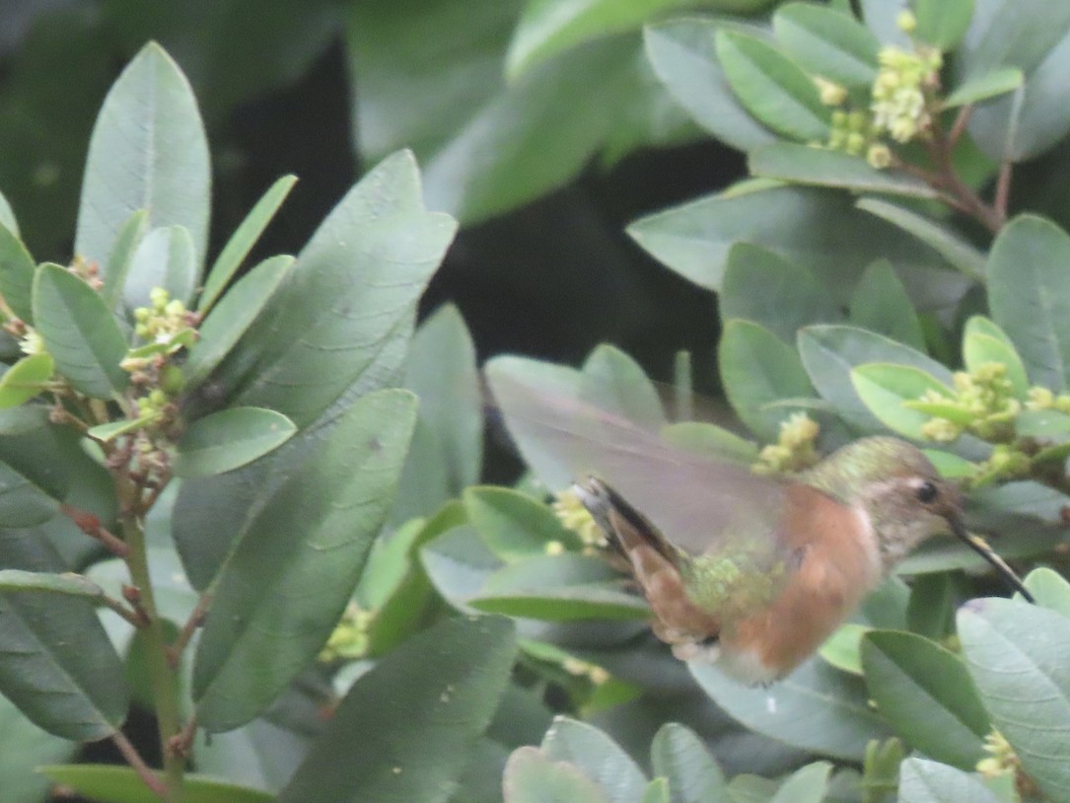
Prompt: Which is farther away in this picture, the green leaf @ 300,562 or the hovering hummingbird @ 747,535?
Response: the hovering hummingbird

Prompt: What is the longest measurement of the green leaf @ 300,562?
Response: 5.3 cm

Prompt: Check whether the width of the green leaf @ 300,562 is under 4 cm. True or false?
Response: true

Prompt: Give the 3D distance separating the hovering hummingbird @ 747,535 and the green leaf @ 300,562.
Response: 7.7 cm

